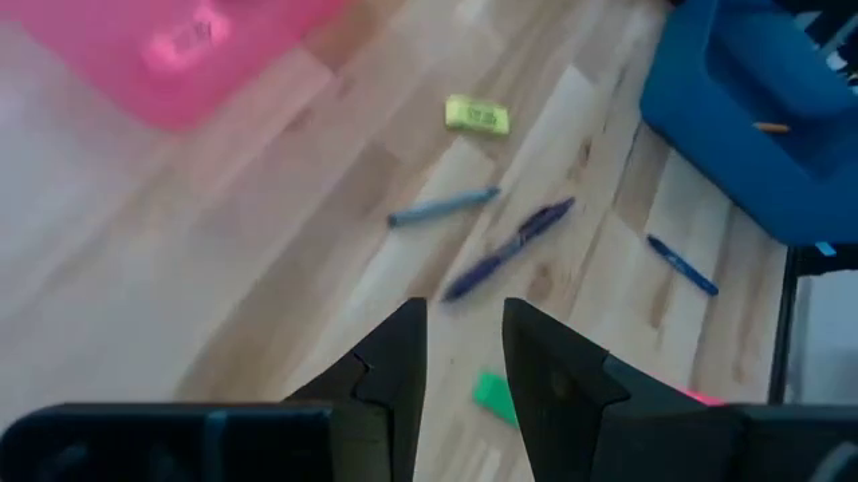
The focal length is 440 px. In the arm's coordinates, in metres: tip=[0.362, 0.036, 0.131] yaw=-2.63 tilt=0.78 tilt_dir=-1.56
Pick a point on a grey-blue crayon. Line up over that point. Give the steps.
Grey-blue crayon: at (443, 208)
Spot straight below the gripper: (337, 357)
Error right in the image ≈ 0.064 m
Error up in the image ≈ 0.097 m
Image right, in the arm's axes = (cos(yaw), sin(yaw)) = (cos(-2.63), sin(-2.63)) = (-0.872, -0.490)
Image up, in the arm's axes = (-sin(yaw), cos(yaw)) = (0.490, -0.872)
Move = error right × image right + error up × image up = 0.064 × (-0.872, -0.490) + 0.097 × (0.490, -0.872) = (-0.008, -0.116) m
Goal = tip + move = (0.362, 0.036) + (-0.008, -0.116) = (0.354, -0.080) m
Distance to move = √((-0.008)² + (-0.116)²) = 0.116 m
Lined up before the move (within 0.02 m)? 0.116 ≥ 0.02, so no
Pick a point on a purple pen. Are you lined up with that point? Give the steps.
Purple pen: at (510, 248)
Spot straight below the gripper: (337, 357)
Error right in the image ≈ 0.112 m
Error up in the image ≈ 0.075 m
Image right, in the arm's axes = (cos(yaw), sin(yaw)) = (cos(-2.63), sin(-2.63)) = (-0.872, -0.490)
Image up, in the arm's axes = (-sin(yaw), cos(yaw)) = (0.490, -0.872)
Move = error right × image right + error up × image up = 0.112 × (-0.872, -0.490) + 0.075 × (0.490, -0.872) = (-0.061, -0.120) m
Goal = tip + move = (0.362, 0.036) + (-0.061, -0.120) = (0.301, -0.084) m
Distance to move = √((-0.061)² + (-0.120)²) = 0.135 m
Lined up (within 0.02 m)? 0.135 ≥ 0.02, so no
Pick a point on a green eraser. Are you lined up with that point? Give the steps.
Green eraser: at (495, 396)
Spot straight below the gripper: (337, 357)
Error right in the image ≈ 0.099 m
Error up in the image ≈ -0.022 m
Image right, in the arm's axes = (cos(yaw), sin(yaw)) = (cos(-2.63), sin(-2.63)) = (-0.872, -0.490)
Image up, in the arm's axes = (-sin(yaw), cos(yaw)) = (0.490, -0.872)
Move = error right × image right + error up × image up = 0.099 × (-0.872, -0.490) + (-0.022) × (0.490, -0.872) = (-0.097, -0.029) m
Goal = tip + move = (0.362, 0.036) + (-0.097, -0.029) = (0.265, 0.007) m
Distance to move = √((-0.097)² + (-0.029)²) = 0.101 m
Lined up (within 0.02 m)? 0.101 ≥ 0.02, so no
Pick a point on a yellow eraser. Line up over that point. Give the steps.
Yellow eraser: at (477, 114)
Spot straight below the gripper: (337, 357)
Error right in the image ≈ 0.092 m
Error up in the image ≈ 0.176 m
Image right, in the arm's axes = (cos(yaw), sin(yaw)) = (cos(-2.63), sin(-2.63)) = (-0.872, -0.490)
Image up, in the arm's axes = (-sin(yaw), cos(yaw)) = (0.490, -0.872)
Move = error right × image right + error up × image up = 0.092 × (-0.872, -0.490) + 0.176 × (0.490, -0.872) = (0.006, -0.199) m
Goal = tip + move = (0.362, 0.036) + (0.006, -0.199) = (0.368, -0.163) m
Distance to move = √(0.006² + (-0.199)²) = 0.199 m
Lined up before the move (within 0.02 m)? 0.199 ≥ 0.02, so no
